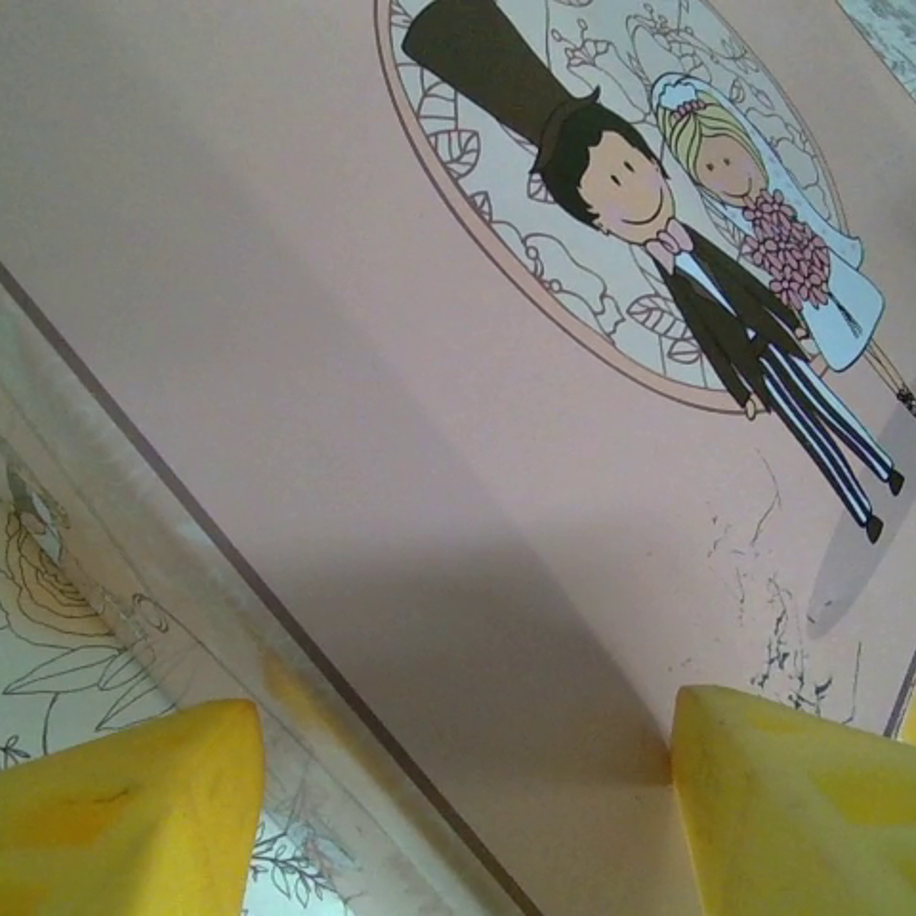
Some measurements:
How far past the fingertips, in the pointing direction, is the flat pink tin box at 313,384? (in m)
Approximately 0.016 metres.
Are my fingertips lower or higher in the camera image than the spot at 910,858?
Higher.
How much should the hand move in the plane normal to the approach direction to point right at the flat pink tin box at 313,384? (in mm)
Left by 19 millimetres; up by 41 millimetres.
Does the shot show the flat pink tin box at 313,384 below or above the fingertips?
Above.
